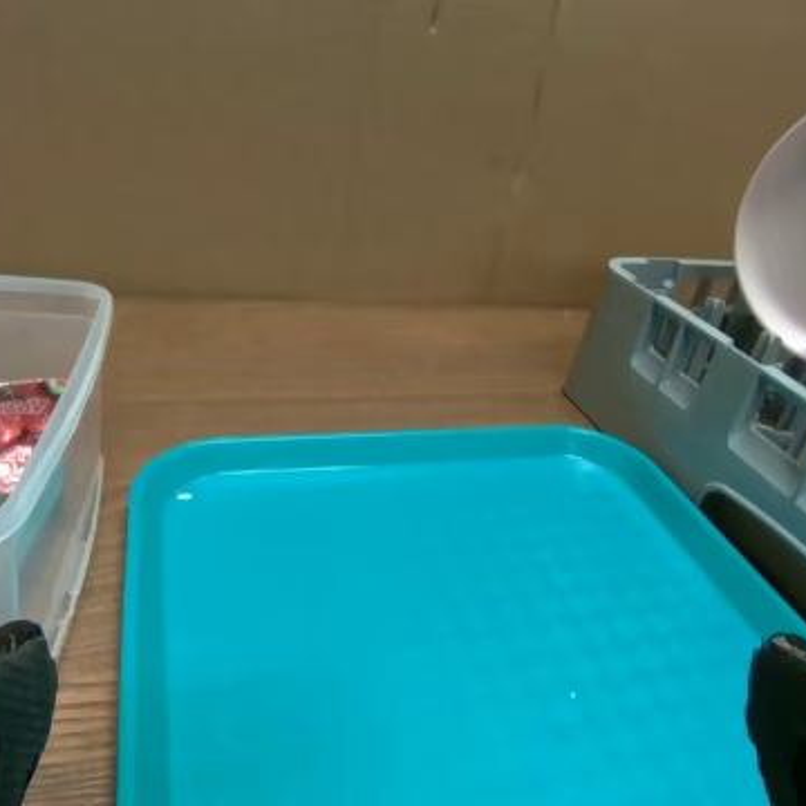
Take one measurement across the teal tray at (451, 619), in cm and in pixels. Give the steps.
Physical span ≈ 31.0 cm
Opposite edges: (124, 616), (798, 616)
Span in the image = 798 − 124 = 674 px
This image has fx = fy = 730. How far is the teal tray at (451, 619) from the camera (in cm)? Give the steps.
Depth = focal length × physical span / span in the image = 730 × 31.0 / 674 = 33.6 cm
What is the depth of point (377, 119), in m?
0.567
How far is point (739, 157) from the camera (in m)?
0.668
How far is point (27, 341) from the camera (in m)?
0.340
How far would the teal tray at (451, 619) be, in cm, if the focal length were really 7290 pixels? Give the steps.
Depth = focal length × physical span / span in the image = 7290 × 31.0 / 674 = 335.3 cm
